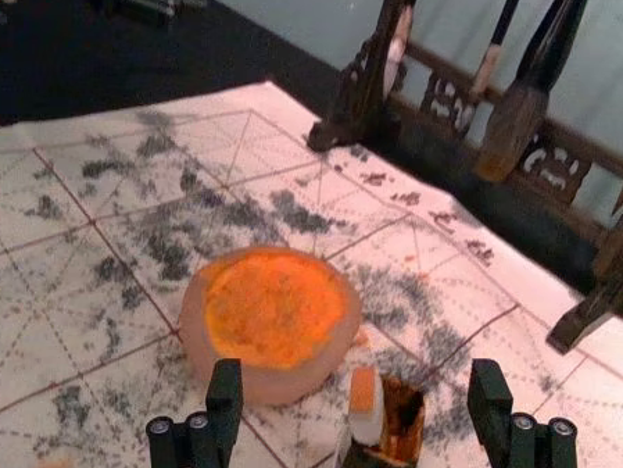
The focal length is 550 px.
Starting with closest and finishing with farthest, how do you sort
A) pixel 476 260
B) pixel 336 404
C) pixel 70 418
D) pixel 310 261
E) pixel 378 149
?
pixel 70 418
pixel 336 404
pixel 310 261
pixel 476 260
pixel 378 149

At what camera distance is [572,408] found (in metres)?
0.298

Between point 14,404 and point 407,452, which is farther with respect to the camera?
point 14,404

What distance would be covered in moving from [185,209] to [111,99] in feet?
0.563

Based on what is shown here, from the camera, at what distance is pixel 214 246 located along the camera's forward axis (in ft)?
1.162

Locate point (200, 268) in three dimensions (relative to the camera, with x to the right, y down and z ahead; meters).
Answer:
(-0.067, 0.021, 0.336)

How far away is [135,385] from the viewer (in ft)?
0.877

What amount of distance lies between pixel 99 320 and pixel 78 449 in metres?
0.072

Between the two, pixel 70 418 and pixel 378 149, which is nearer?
pixel 70 418

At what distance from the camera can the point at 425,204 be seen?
0.425 metres

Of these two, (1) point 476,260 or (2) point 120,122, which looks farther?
(2) point 120,122

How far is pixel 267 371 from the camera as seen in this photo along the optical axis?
266mm

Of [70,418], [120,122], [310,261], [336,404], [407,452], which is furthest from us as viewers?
[120,122]

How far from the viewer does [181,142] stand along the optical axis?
44.8 centimetres

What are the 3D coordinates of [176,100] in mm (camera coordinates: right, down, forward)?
(-125, -124, 504)

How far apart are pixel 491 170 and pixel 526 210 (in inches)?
4.25

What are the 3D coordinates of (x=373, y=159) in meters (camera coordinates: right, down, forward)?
(0.056, -0.067, 0.484)

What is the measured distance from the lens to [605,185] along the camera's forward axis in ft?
1.477

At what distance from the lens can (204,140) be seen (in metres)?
0.456

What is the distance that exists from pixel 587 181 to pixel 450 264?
0.181 meters

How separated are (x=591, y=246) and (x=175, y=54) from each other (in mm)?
454

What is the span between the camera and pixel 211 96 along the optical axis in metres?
0.525

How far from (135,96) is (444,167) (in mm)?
289
